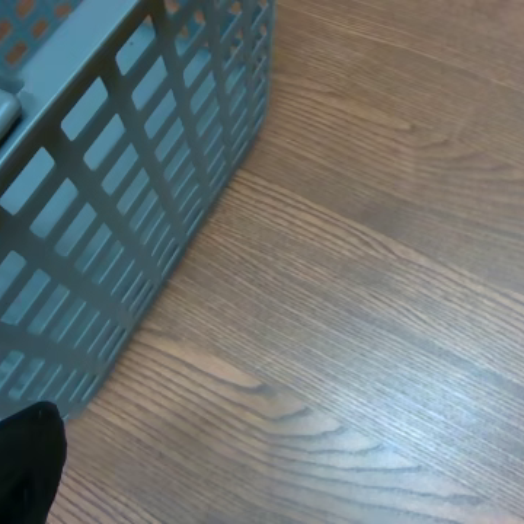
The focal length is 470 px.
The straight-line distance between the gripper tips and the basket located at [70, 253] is 17.1 centimetres.
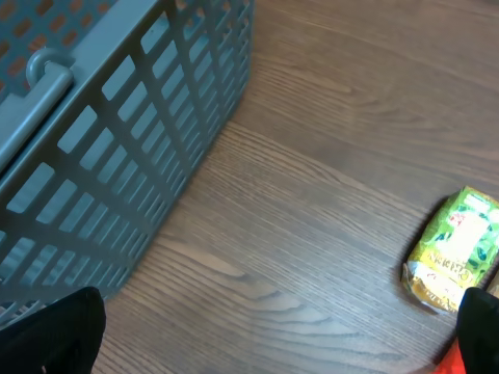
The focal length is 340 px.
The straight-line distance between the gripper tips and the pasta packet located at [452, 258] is 31.3 centimetres.
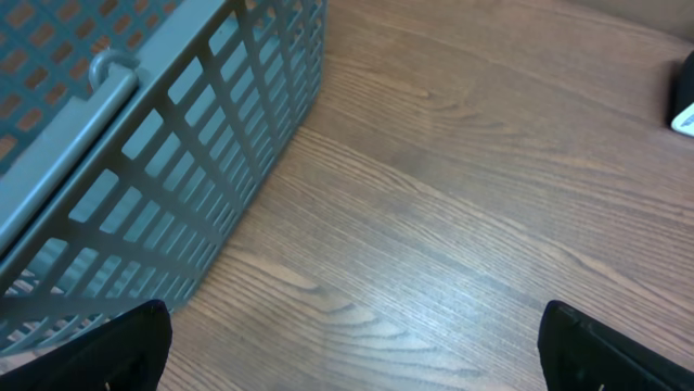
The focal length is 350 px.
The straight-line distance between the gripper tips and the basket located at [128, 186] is 14.1 centimetres.
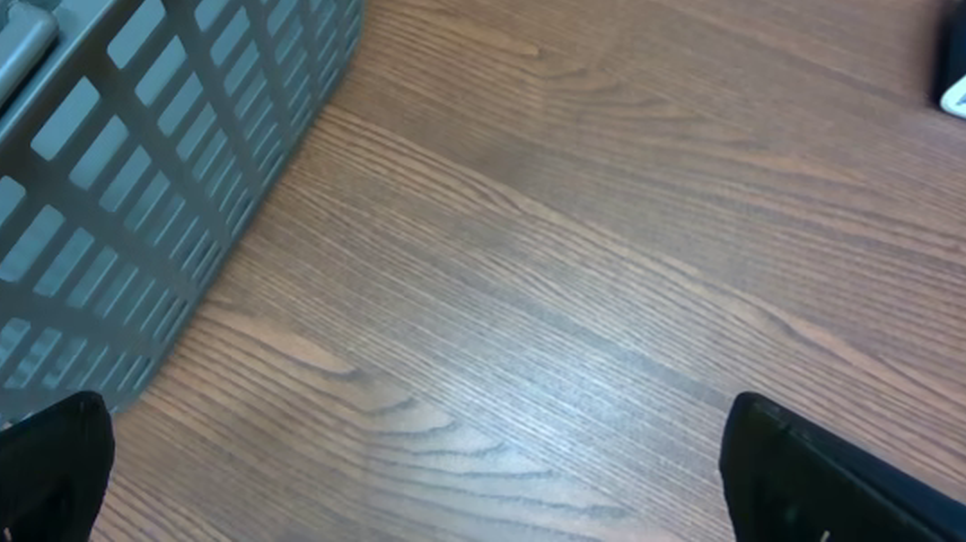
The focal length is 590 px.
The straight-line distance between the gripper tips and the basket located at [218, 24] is 18.3 centimetres.
